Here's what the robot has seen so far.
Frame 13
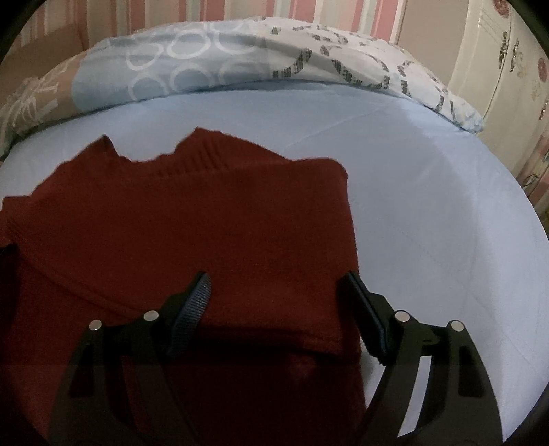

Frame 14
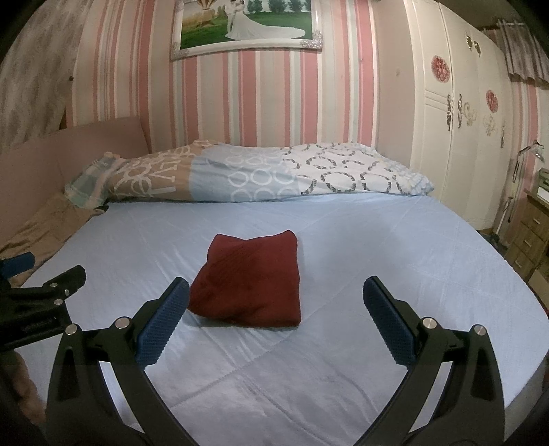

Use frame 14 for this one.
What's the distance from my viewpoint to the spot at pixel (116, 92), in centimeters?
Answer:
122.1
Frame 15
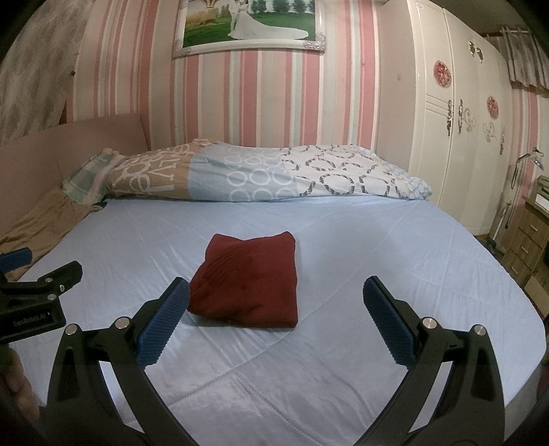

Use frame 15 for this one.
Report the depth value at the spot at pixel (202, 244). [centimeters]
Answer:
61.9
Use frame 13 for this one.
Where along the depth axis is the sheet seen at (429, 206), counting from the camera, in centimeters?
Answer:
19.6
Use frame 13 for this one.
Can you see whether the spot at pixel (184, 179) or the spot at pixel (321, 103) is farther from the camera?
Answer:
spot at pixel (321, 103)
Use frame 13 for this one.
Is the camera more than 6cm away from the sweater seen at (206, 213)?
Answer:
Yes.
